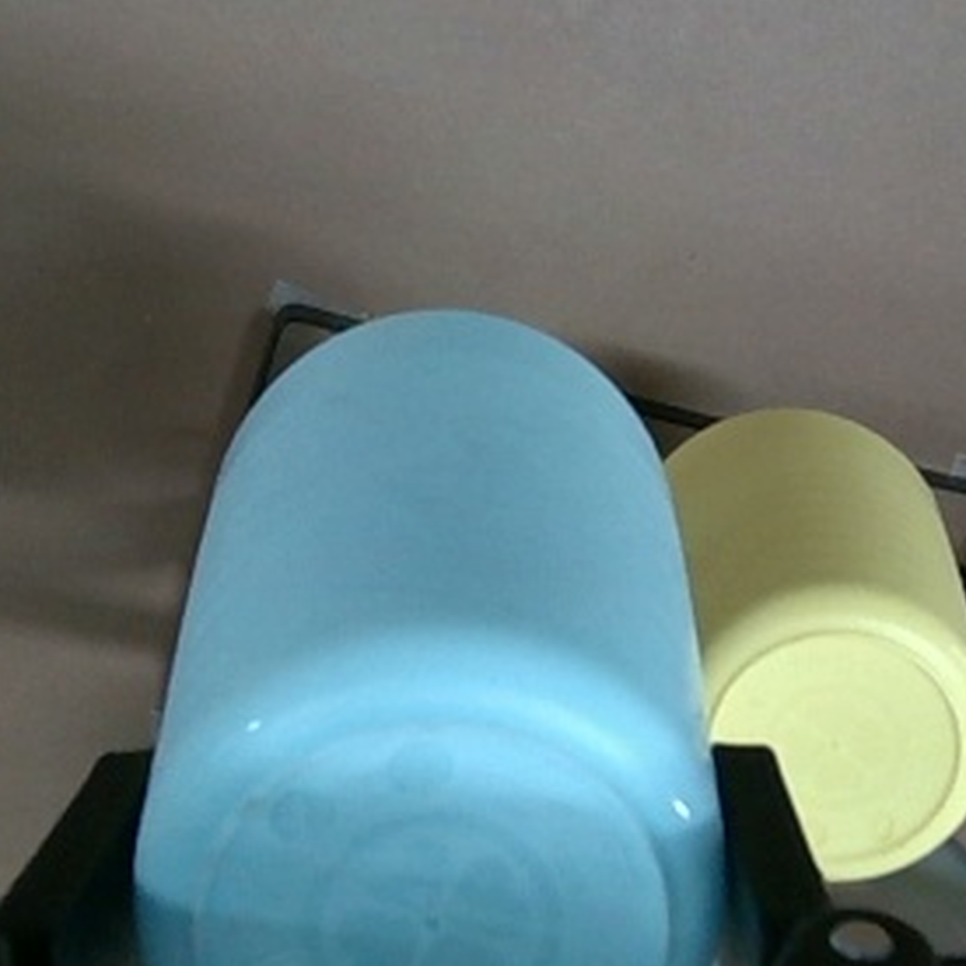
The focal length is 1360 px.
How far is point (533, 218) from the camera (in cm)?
36.9
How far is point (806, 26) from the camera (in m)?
0.371
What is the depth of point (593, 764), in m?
0.126
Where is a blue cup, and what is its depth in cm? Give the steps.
Location: (432, 855)
Opposite edges: (166, 715), (701, 715)
Size in the image = 701 - 166 = 535 px
Physical size ≈ 5.3 cm
Distance = focal length × physical size / size in the image = 1360 × 5.3 / 535 = 13.5 cm
